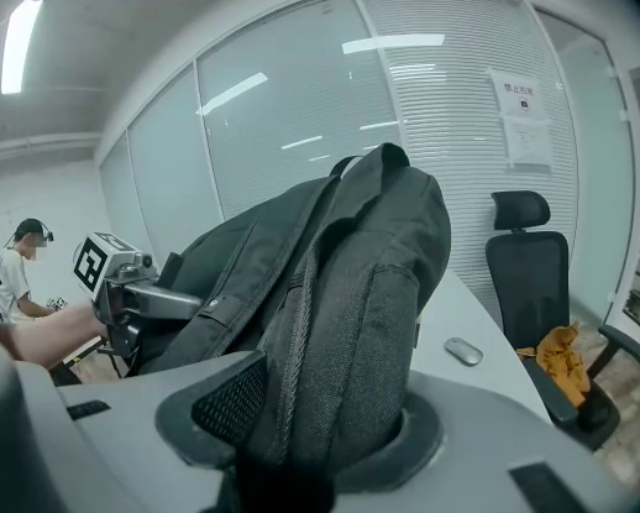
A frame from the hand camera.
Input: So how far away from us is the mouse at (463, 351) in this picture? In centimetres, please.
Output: Maybe 38.5 cm.
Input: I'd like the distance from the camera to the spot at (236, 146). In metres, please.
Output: Approximately 0.941 m.
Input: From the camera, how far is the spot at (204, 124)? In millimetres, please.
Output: It's 931 mm away.
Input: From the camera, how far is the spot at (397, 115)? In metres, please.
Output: 0.721 m, roughly.
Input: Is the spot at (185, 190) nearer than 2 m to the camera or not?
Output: yes
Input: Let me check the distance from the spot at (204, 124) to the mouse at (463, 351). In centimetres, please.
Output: Roughly 164.9 cm in a straight line.
